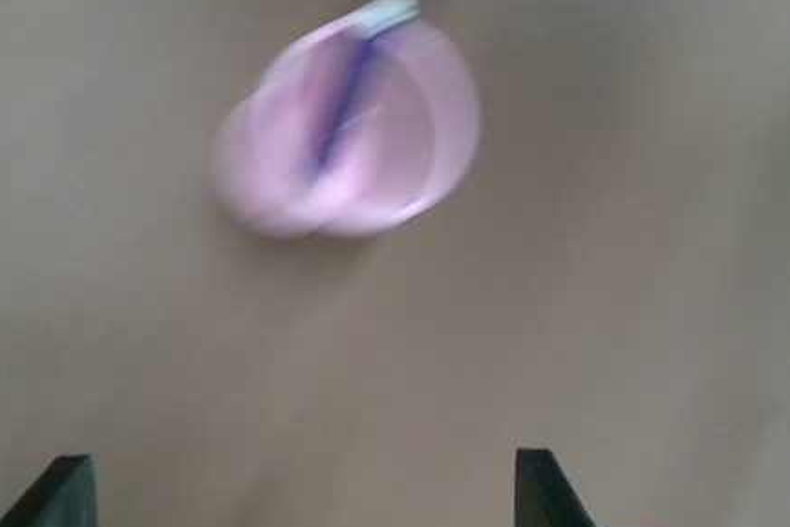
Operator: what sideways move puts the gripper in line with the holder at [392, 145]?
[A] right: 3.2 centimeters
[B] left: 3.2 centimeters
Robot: [A]
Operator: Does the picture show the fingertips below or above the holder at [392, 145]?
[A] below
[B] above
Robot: [A]
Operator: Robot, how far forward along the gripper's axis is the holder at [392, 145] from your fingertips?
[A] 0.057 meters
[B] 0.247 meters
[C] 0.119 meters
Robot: [B]
